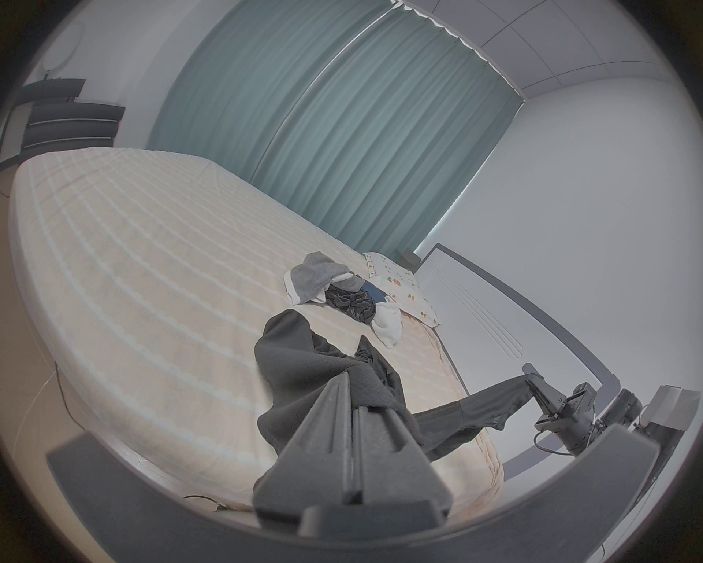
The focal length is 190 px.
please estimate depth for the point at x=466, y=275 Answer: Seen from the camera, the point at x=466, y=275 lies at a depth of 1.014 metres.
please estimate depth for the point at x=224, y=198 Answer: Seen from the camera, the point at x=224, y=198 lies at a depth of 0.784 metres.
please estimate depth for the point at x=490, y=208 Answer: Seen from the camera, the point at x=490, y=208 lies at a depth of 1.107 metres.
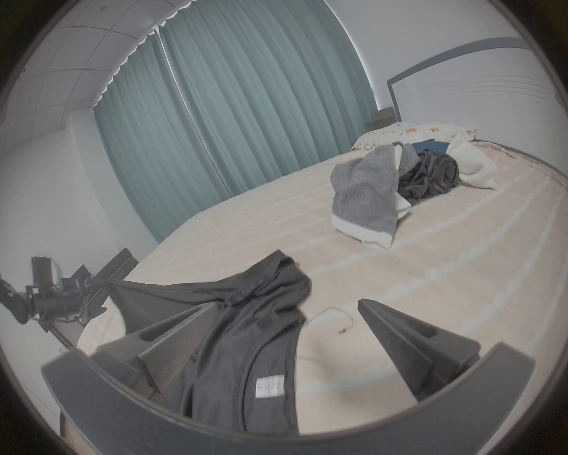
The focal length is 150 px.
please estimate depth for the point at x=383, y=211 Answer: Seen from the camera, the point at x=383, y=211 lies at a depth of 0.226 metres.
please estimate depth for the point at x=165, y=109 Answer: Seen from the camera, the point at x=165, y=109 lies at a depth of 1.138 metres.
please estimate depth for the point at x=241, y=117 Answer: Seen from the camera, the point at x=241, y=117 lies at a depth of 1.223 metres.
